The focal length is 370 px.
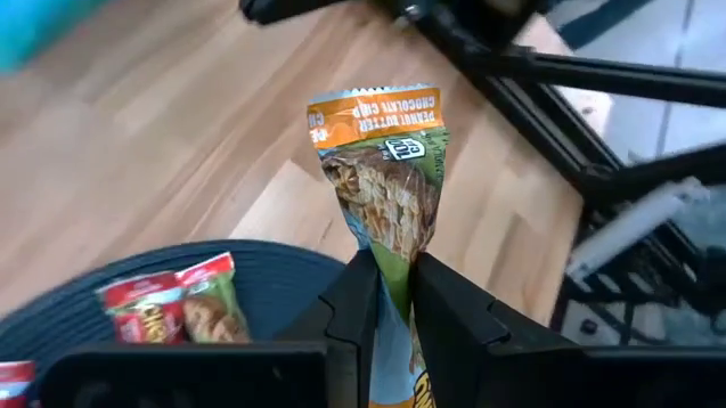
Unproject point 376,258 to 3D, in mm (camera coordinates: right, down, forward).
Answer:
(3, 13, 91)

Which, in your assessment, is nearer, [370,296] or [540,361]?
[540,361]

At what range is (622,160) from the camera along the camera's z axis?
0.447m

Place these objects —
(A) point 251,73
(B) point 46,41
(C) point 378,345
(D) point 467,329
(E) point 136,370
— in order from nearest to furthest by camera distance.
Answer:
(E) point 136,370 < (D) point 467,329 < (C) point 378,345 < (B) point 46,41 < (A) point 251,73

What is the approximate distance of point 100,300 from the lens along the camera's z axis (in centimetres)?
22.0

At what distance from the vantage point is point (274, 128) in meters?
0.295

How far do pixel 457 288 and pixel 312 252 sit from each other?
215 millimetres

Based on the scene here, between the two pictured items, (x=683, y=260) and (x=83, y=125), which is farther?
(x=683, y=260)

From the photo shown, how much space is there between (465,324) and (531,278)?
0.368 m

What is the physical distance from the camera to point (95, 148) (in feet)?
0.779

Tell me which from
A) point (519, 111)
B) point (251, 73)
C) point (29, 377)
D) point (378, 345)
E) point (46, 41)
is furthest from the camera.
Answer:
point (519, 111)

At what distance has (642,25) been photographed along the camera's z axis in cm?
258.8

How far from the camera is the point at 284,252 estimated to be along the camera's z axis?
0.903 feet

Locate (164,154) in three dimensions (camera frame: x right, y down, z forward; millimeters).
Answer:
(-137, -34, 255)

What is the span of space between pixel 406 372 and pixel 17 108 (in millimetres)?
274

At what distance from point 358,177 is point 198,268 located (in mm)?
191

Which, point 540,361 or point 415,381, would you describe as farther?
point 415,381

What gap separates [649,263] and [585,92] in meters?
0.249

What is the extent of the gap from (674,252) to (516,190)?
286 millimetres

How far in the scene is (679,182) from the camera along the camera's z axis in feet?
1.226

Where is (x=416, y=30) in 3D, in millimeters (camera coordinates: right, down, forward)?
(56, -182, 385)

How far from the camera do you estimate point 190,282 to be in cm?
23.6

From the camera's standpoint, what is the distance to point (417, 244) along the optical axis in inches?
3.72
